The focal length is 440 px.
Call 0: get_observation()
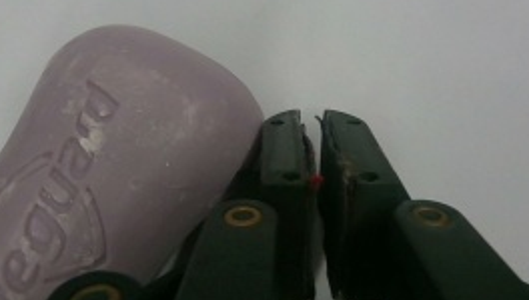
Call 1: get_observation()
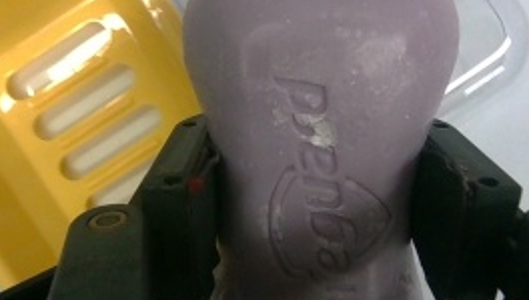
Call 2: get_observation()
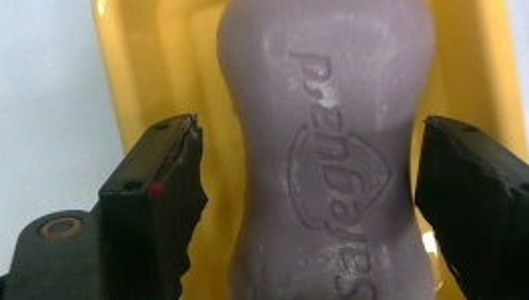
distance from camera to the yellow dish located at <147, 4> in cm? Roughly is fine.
11 cm

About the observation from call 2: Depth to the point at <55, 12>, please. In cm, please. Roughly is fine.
13 cm

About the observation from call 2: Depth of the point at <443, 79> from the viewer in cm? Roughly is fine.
12 cm

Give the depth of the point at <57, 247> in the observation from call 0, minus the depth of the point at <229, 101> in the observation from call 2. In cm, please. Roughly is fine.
-5 cm

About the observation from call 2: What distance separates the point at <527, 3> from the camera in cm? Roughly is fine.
13 cm

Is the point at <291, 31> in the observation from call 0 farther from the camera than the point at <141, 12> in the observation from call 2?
yes

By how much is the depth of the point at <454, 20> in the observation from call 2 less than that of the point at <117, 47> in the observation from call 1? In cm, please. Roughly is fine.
5 cm

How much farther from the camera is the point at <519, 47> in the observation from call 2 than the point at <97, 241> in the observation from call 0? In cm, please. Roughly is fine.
5 cm

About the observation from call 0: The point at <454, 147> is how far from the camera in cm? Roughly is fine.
12 cm

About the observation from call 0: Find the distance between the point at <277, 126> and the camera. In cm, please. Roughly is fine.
10 cm

